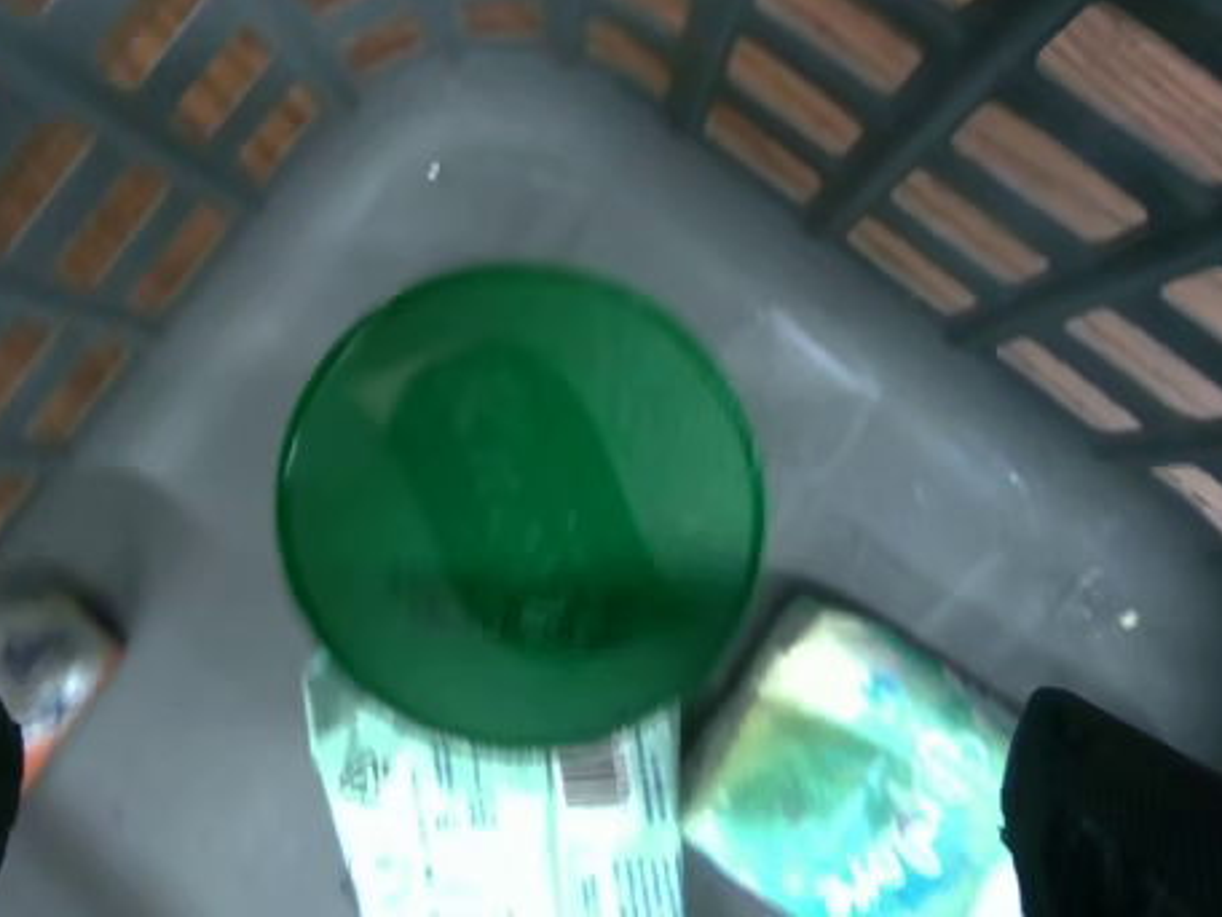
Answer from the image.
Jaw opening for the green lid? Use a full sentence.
The real-world width of the green lid is close to 6.4 cm.
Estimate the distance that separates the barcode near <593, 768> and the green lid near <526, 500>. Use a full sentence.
The vector from the barcode near <593, 768> to the green lid near <526, 500> has a length of 8.7 cm.
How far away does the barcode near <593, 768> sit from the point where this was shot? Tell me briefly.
The barcode near <593, 768> is at a depth of 17.6 cm.
